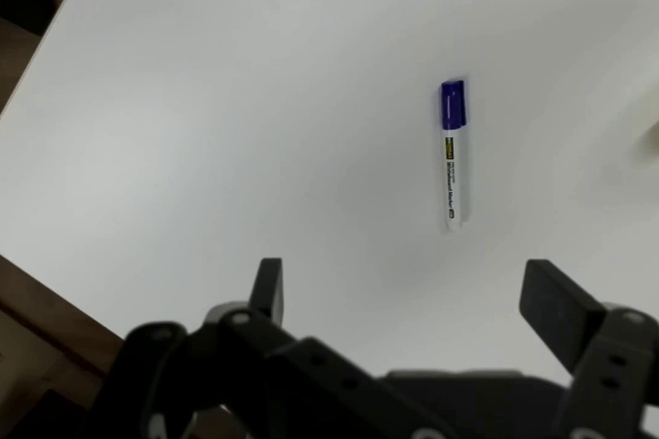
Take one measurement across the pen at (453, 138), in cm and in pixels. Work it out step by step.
True size ≈ 13.6 cm
Endpoints: (453, 81), (455, 230)
Size in the image = √((455 - 453)² + (230 - 81)²) = 149 px
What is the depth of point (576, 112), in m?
0.372
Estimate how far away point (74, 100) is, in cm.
40.7
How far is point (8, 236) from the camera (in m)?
0.475
